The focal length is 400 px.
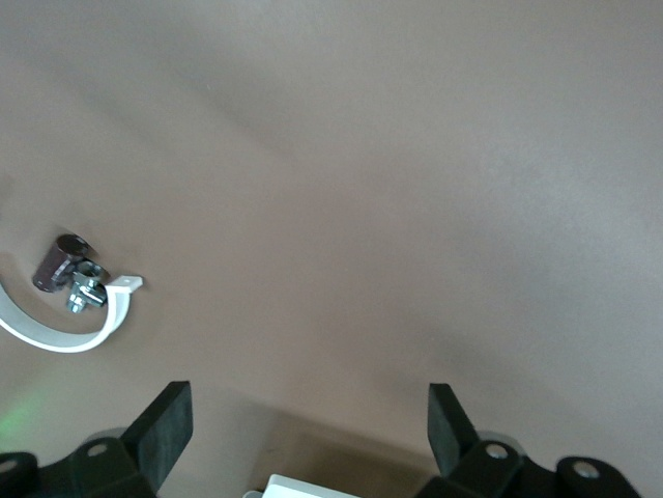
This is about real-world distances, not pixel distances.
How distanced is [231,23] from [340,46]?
0.089 meters

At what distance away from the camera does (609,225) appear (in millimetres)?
352

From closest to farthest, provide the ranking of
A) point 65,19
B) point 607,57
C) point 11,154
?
point 607,57 < point 65,19 < point 11,154

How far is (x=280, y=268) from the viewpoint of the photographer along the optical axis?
1.313 ft

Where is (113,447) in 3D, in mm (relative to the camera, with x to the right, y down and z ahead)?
(-58, 51, 105)

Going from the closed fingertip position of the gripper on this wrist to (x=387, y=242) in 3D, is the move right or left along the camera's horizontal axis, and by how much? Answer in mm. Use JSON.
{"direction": "right", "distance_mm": 60}

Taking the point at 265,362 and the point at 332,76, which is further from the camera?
the point at 265,362

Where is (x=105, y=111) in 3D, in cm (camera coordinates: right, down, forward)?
(-20.5, -12.6, 35.5)

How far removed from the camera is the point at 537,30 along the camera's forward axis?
0.300 metres

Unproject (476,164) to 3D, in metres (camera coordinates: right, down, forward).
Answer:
(0.121, -0.076, 0.343)

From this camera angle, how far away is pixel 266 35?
318mm

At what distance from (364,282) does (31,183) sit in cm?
34.0

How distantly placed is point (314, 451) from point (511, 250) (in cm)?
33.8

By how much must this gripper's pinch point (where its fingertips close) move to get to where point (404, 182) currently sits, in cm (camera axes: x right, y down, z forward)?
(7.2, -12.5, 19.0)

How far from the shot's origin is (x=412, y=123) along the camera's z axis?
0.335 m

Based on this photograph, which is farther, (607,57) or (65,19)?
(65,19)

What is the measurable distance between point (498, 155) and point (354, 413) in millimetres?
320

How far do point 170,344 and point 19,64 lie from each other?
30.0 cm

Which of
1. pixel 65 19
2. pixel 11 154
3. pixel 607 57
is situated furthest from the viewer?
pixel 11 154

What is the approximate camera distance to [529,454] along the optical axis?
1.530 ft

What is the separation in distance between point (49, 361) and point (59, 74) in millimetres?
333

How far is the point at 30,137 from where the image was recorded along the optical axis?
0.370m

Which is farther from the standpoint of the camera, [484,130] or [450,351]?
[450,351]

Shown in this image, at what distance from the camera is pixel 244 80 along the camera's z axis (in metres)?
0.333

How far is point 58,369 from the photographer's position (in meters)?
0.483

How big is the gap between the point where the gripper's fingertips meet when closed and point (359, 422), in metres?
0.339

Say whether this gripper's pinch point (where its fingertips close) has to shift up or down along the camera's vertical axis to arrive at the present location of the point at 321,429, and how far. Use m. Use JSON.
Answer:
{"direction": "down", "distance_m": 0.149}
